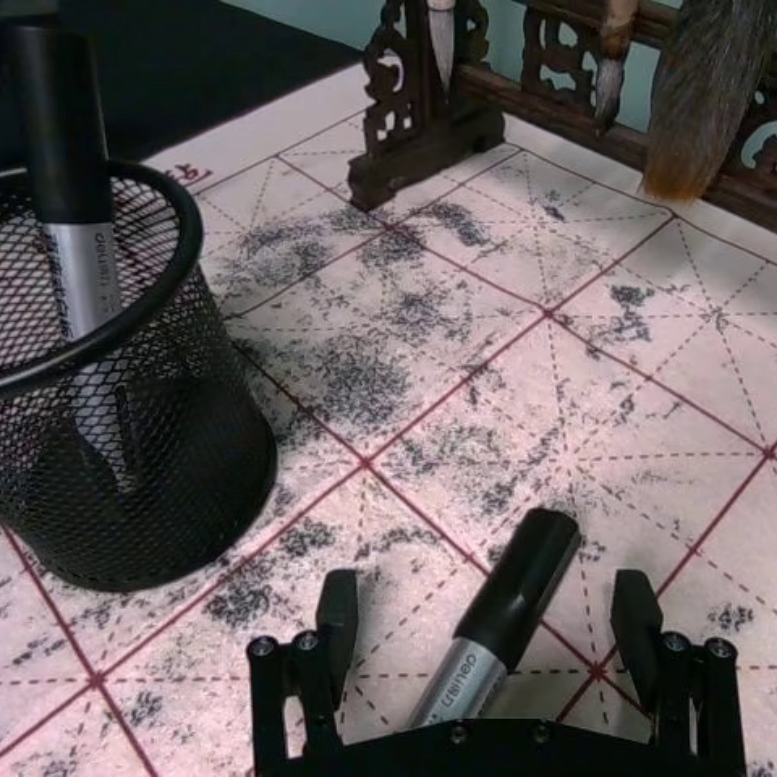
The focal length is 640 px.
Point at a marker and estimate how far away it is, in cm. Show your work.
Location: (497, 627)
Opposite edges: (466, 610), (528, 642)
Span in pixels = √((528 − 466)² + (642 − 610)²) = 70 px
Real span ≈ 1.9 cm
Distance from the camera = focal length × real span / span in pixels = 640 × 1.9 / 70 = 17.4 cm
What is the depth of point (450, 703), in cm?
15.9
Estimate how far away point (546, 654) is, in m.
0.180
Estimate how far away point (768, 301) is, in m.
0.272
